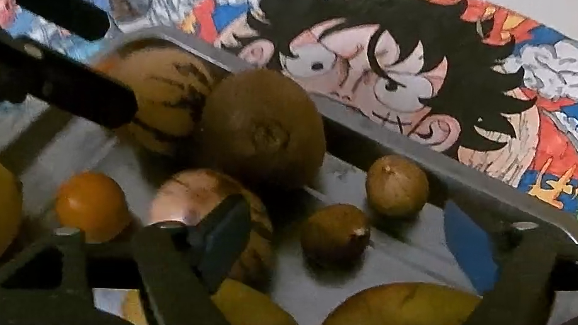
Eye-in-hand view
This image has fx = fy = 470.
Edge to edge, how wide is the small brown fruit near column 336, row 233 in mm? Answer: The small brown fruit near column 336, row 233 is roughly 28 mm across.
How far away from the viewer does the small brown fruit near column 336, row 233 sit in mm? Answer: The depth of the small brown fruit near column 336, row 233 is 183 mm.
camera to the striped fruit near column 172, row 82 distance pls
(in mm) Answer: The distance between the lens and the striped fruit near column 172, row 82 is 202 mm.
